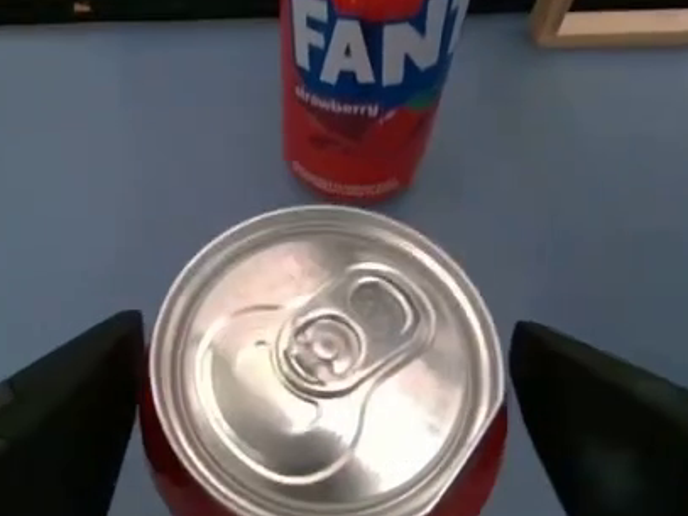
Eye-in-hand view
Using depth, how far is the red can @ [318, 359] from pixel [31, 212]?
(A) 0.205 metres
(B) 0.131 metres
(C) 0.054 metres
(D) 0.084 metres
A

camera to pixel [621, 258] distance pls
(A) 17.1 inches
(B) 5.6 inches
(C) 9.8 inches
C

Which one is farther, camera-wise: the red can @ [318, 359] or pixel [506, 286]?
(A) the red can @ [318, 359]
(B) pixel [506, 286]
B

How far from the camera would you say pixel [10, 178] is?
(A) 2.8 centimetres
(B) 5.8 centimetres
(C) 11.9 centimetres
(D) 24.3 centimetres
D

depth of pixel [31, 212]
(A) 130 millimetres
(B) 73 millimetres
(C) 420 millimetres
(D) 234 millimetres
D

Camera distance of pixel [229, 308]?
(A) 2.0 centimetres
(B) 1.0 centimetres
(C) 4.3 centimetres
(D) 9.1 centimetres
D

